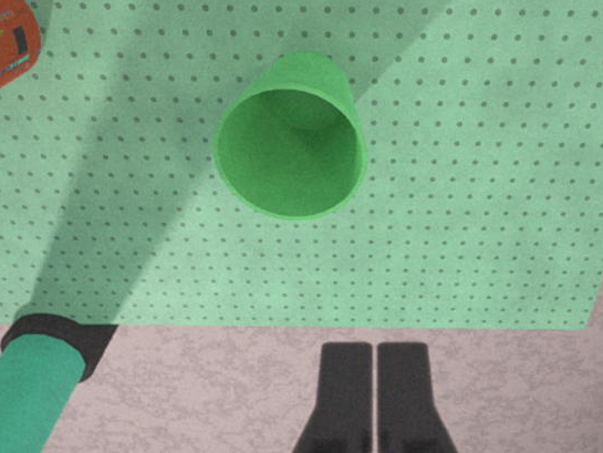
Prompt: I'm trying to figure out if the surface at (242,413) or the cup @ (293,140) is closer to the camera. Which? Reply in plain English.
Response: The cup @ (293,140) is nearer the lens.

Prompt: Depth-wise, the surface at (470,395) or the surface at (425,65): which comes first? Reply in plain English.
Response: Closer: the surface at (425,65)

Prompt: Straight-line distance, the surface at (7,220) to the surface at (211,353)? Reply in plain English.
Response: I'd say 107.5 centimeters.

